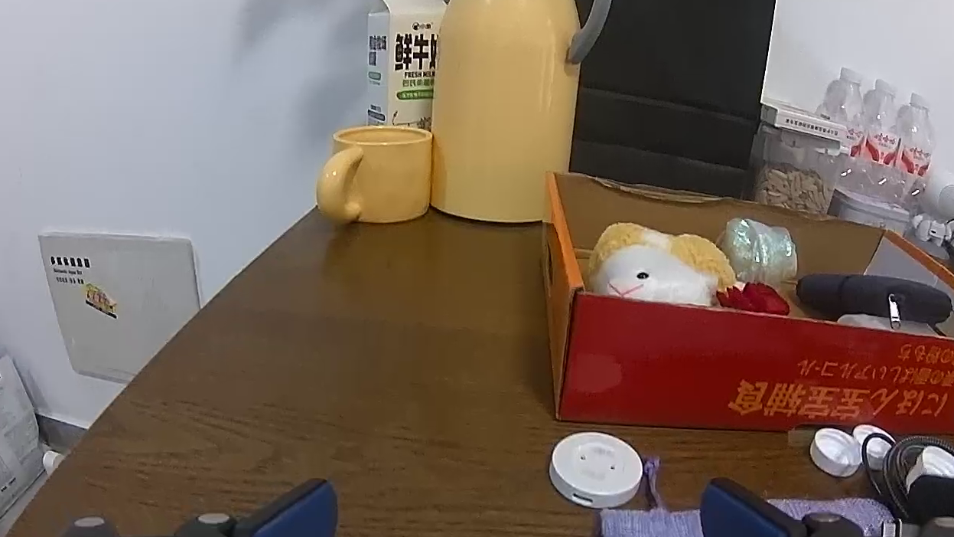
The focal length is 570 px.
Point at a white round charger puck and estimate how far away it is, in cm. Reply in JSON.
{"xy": [593, 468], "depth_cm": 24.3}
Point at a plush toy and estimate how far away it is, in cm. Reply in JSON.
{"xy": [644, 264], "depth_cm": 32.2}
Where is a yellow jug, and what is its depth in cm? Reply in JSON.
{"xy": [512, 43], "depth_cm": 45.3}
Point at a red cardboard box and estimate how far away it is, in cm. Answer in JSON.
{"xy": [631, 361], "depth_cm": 26.2}
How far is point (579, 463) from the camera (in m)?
0.245
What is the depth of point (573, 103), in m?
0.515
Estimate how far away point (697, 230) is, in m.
0.463
